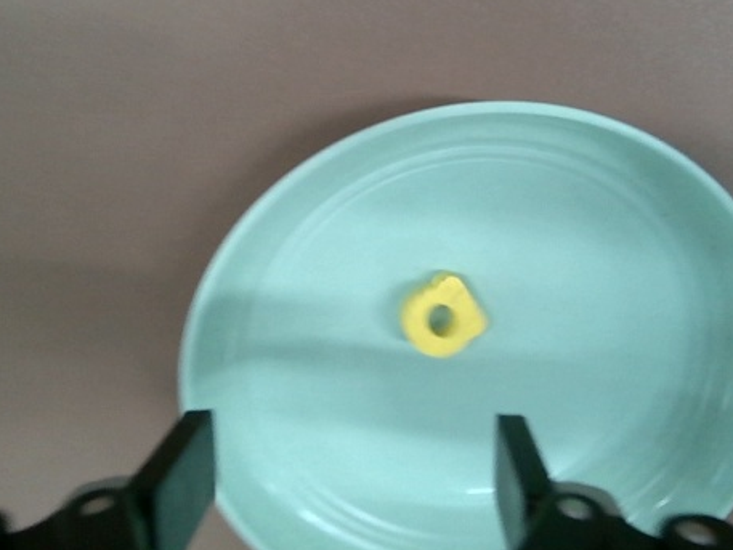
Input: The green plate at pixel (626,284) is the target. How far do I shift sideways and vertically to align in centimetres?
Output: right 9.0, up 2.9
Input: camera to the green plate distance pls
Give it in centimetres.
Output: 21.5
